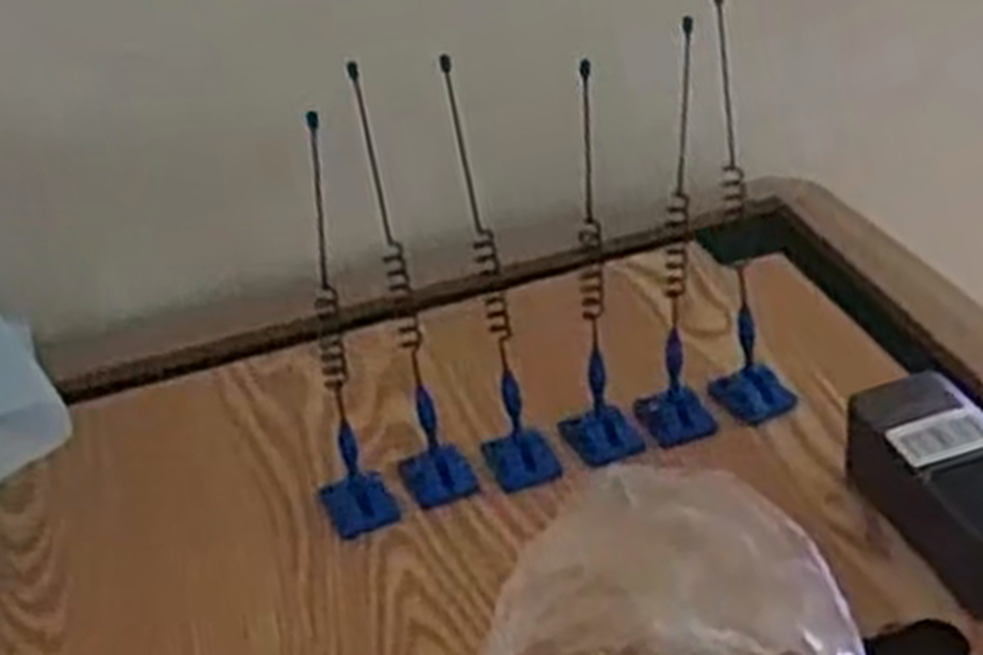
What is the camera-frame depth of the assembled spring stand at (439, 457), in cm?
73.1
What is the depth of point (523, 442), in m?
0.718
